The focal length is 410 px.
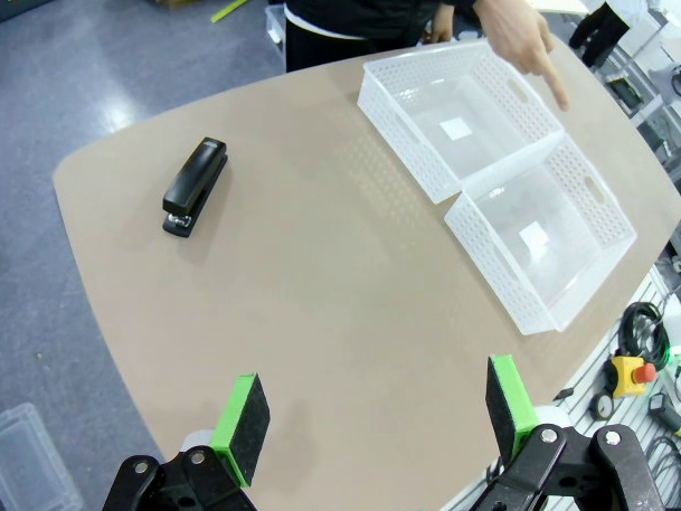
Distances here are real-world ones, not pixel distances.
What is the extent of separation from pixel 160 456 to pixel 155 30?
1980 mm

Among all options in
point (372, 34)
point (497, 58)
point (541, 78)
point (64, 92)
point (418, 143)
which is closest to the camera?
point (418, 143)

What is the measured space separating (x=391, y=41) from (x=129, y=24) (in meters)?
1.808

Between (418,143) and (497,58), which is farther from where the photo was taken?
(497,58)

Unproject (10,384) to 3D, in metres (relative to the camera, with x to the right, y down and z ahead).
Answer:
(-1.130, 0.437, 1.006)

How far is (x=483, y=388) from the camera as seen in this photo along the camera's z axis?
456mm

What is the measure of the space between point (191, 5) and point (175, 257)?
214.2 cm

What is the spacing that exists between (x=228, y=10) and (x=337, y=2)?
165.2 centimetres

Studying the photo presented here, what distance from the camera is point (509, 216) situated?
56.9 centimetres

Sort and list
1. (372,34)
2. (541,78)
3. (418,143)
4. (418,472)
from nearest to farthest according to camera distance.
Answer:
(418,472) → (418,143) → (372,34) → (541,78)

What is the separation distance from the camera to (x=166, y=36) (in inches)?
68.82

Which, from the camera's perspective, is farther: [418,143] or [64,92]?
[64,92]

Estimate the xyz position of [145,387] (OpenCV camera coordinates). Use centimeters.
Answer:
(-19.7, 13.3, 36.4)

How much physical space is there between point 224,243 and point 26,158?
155.1 cm

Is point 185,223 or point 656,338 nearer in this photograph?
point 185,223

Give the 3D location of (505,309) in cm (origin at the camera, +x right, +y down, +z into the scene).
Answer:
(22.1, 7.1, 50.8)

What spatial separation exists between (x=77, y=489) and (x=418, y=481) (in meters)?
1.183

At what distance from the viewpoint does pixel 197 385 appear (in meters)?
0.379

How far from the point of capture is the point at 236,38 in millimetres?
1835

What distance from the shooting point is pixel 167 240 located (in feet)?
1.407

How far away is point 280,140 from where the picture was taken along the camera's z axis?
518 mm

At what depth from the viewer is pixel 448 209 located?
54.4cm

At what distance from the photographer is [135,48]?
5.508 feet
